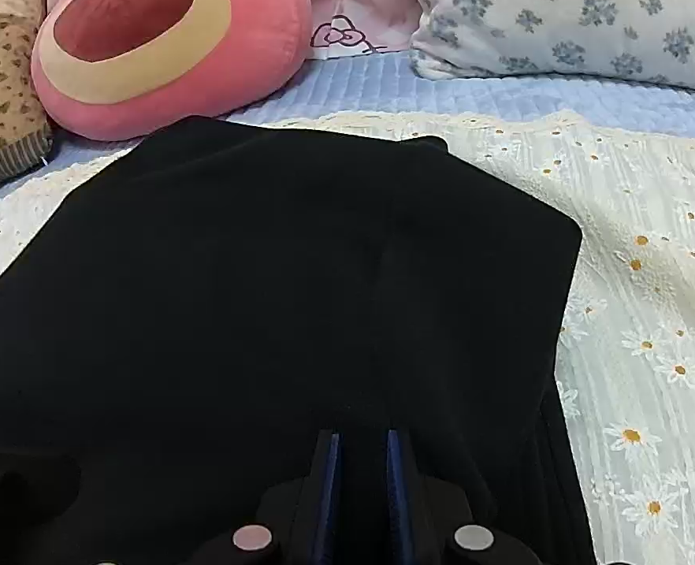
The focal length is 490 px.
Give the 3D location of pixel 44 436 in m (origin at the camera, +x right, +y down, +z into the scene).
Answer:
(-0.097, 0.046, 0.126)

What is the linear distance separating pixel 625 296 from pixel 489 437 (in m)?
0.096

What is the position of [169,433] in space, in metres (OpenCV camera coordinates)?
(-0.050, 0.041, 0.123)

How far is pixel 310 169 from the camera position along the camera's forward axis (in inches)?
7.46

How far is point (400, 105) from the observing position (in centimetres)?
40.3

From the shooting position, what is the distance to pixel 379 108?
405 millimetres

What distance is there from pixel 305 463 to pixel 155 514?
0.042 metres

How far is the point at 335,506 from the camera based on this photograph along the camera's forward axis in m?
0.087

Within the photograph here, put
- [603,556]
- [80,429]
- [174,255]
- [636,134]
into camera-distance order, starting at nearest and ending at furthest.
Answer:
1. [603,556]
2. [80,429]
3. [174,255]
4. [636,134]

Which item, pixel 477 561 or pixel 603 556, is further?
pixel 603 556

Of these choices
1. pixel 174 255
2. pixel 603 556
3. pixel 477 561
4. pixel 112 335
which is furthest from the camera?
pixel 174 255

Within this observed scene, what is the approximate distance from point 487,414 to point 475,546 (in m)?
0.051

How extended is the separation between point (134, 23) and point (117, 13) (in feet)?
0.089

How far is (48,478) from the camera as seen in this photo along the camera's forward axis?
104 mm

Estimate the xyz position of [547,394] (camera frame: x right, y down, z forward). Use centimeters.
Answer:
(5.5, 3.0, 12.3)

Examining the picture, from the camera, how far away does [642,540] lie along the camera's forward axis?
0.100 metres

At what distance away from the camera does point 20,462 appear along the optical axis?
9.9 centimetres

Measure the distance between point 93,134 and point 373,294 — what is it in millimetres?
457

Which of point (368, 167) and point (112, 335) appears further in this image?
point (368, 167)

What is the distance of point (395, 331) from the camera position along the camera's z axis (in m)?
0.134

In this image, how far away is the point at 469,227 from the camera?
153 millimetres

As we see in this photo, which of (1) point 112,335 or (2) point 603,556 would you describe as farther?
(1) point 112,335

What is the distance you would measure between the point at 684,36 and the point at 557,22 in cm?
13.1
